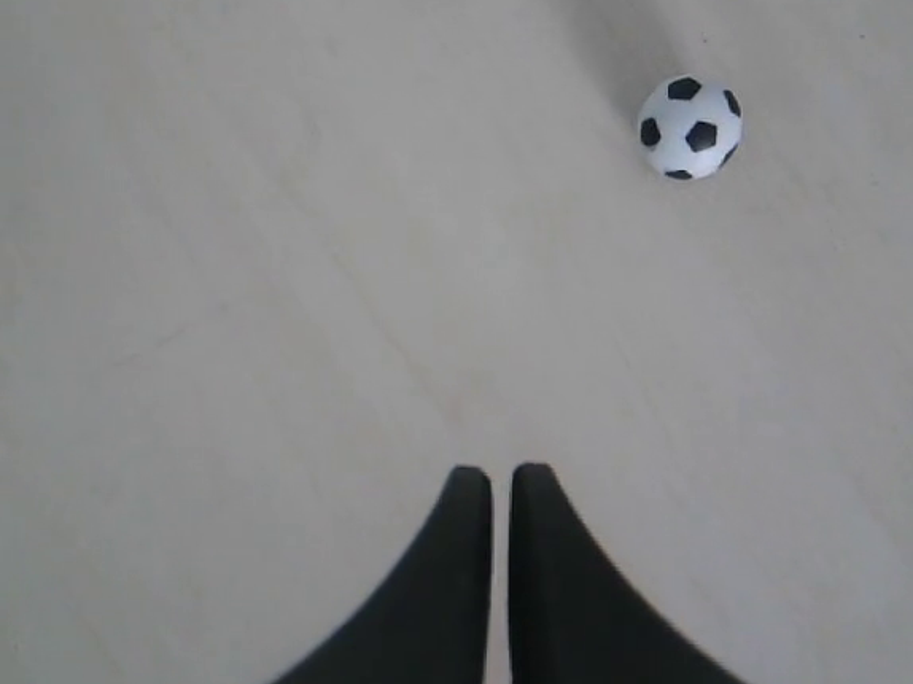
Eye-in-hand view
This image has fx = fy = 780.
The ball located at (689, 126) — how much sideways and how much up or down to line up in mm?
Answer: right 63 mm, then up 39 mm
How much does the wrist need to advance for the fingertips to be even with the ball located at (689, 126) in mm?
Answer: 162 mm
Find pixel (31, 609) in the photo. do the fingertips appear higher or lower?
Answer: higher
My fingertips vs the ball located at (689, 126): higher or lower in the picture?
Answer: lower
